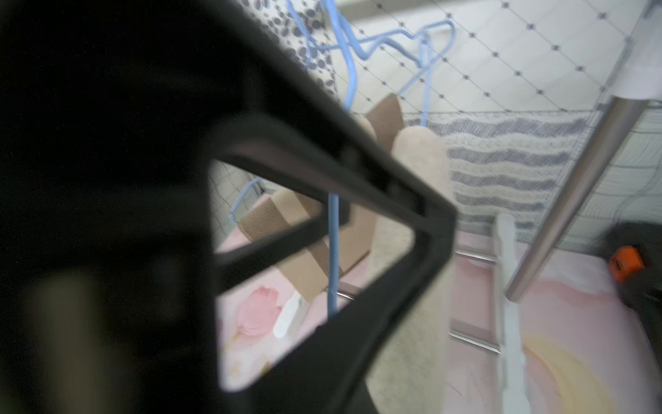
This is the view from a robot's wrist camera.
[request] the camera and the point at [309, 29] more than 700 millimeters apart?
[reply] No
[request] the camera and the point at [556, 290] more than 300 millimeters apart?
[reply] Yes
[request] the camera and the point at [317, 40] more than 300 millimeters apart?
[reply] Yes
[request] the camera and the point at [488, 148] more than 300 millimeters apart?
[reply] Yes
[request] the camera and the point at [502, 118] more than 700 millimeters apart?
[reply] No
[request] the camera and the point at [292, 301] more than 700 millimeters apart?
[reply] No
